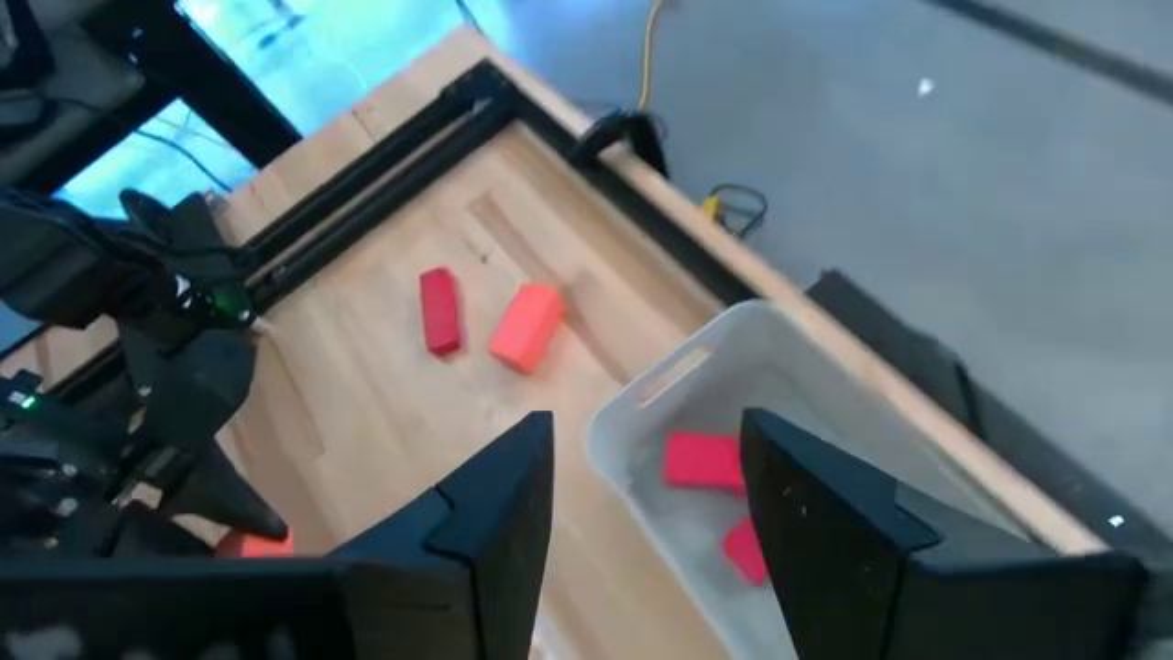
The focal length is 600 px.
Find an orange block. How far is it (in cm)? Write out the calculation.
Position in the image: (532, 319)
Edge pixels: (507, 363), (549, 284)
Span in pixels = √((549 − 507)² + (363 − 284)²) = 89 px
True span ≈ 6.9 cm
Depth = focal length × true span / span in pixels = 600 × 6.9 / 89 = 46.5 cm
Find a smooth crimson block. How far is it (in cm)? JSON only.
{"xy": [743, 550], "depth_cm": 35.1}
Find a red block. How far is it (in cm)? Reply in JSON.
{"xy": [437, 283], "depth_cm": 49.7}
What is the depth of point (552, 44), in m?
2.03
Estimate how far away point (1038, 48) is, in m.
1.49
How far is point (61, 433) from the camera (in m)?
0.24
